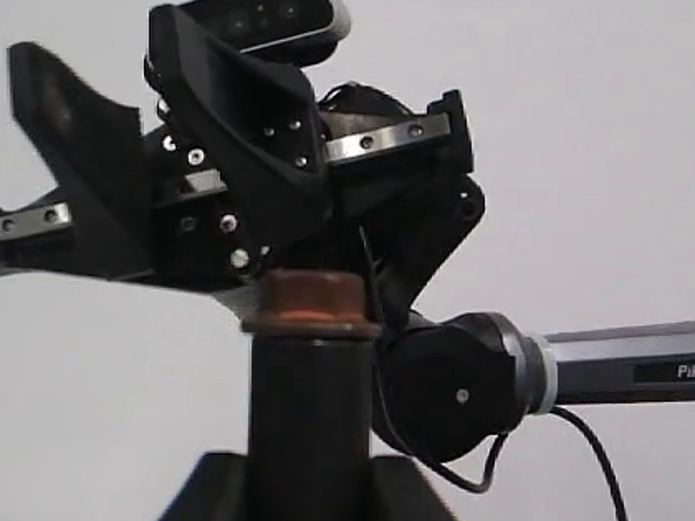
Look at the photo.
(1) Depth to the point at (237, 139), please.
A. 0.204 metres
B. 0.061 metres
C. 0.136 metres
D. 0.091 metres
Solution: A
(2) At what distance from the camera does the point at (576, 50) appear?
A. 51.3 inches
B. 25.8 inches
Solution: B
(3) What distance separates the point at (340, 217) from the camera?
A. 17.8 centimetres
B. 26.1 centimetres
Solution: B
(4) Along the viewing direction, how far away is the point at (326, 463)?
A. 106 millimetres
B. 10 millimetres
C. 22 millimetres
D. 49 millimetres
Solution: A
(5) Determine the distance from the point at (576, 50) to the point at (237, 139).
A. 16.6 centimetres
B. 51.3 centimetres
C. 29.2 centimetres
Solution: B
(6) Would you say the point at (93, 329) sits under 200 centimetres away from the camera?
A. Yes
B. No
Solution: A
